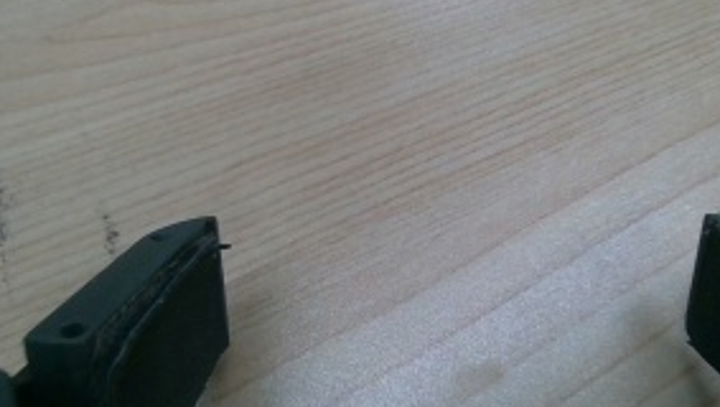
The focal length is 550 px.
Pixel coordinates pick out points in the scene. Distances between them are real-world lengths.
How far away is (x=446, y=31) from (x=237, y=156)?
0.061 m

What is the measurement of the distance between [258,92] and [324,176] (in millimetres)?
29

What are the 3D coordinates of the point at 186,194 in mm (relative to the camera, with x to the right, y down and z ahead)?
(-37, -2, 122)

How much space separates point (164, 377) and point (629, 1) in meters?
0.139

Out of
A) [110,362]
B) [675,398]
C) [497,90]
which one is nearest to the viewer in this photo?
[110,362]

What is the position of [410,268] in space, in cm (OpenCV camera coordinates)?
(1.0, 1.3, 11.0)

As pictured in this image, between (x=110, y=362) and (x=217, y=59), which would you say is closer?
(x=110, y=362)

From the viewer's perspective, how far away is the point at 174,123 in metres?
0.132

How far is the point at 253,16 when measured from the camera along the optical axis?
0.147 meters

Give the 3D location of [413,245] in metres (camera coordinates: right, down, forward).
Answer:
(0.011, 0.009, 0.112)

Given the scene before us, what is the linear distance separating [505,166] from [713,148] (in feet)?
0.154

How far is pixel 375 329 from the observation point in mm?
105

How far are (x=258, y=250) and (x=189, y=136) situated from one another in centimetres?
3.5

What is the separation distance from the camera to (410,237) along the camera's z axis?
113mm

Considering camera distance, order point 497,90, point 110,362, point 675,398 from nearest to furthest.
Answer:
1. point 110,362
2. point 675,398
3. point 497,90

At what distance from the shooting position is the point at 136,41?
5.72 inches

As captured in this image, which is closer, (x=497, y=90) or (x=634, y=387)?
(x=634, y=387)

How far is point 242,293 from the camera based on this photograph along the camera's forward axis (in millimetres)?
111

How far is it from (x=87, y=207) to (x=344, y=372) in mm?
67

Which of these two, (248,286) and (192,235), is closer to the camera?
(192,235)

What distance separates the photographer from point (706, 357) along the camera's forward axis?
0.305 ft

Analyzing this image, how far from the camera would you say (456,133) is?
12.5 centimetres

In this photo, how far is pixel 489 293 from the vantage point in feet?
0.349
